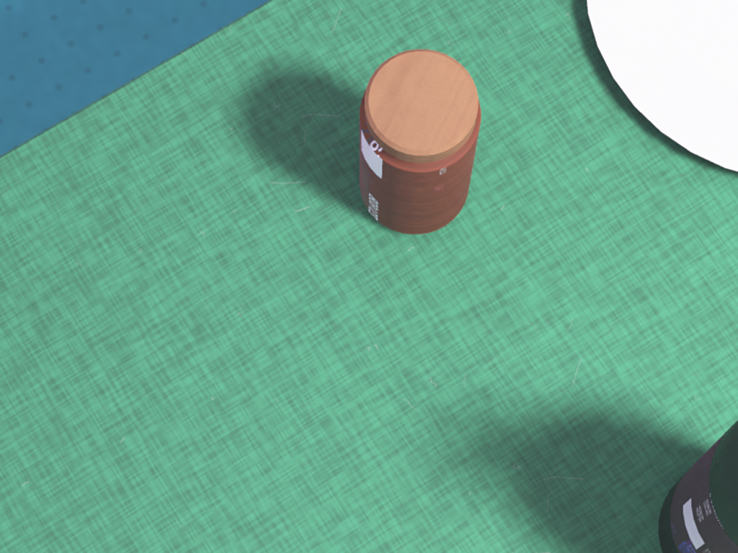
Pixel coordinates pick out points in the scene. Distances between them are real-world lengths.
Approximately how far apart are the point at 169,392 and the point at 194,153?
0.138 meters

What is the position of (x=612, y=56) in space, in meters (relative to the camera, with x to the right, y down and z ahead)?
(0.136, -0.123, 1.044)

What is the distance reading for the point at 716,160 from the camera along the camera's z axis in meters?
1.027

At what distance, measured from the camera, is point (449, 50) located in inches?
41.86

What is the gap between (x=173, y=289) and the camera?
3.359ft

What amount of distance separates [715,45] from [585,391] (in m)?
0.216

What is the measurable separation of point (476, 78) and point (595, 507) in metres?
0.253

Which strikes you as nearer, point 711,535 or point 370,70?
point 711,535

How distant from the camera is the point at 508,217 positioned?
3.399 ft

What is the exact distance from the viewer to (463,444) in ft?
3.285

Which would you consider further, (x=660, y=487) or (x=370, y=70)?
(x=370, y=70)

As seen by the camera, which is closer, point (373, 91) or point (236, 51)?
point (373, 91)

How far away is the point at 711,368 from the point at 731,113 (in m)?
0.146

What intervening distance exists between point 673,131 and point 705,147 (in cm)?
2.0

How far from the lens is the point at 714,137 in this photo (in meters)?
1.034

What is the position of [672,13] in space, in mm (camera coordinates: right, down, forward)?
(174, -151, 1065)

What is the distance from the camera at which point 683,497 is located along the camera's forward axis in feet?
2.997

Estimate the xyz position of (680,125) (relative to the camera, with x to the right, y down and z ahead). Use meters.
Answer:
(0.173, -0.084, 1.034)

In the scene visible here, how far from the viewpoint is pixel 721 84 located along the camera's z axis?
105.4 centimetres

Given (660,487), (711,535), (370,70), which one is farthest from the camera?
(370,70)

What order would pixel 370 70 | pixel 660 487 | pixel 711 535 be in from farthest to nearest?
1. pixel 370 70
2. pixel 660 487
3. pixel 711 535

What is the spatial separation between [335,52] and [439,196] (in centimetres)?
13.8

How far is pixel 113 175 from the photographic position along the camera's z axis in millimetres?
1042
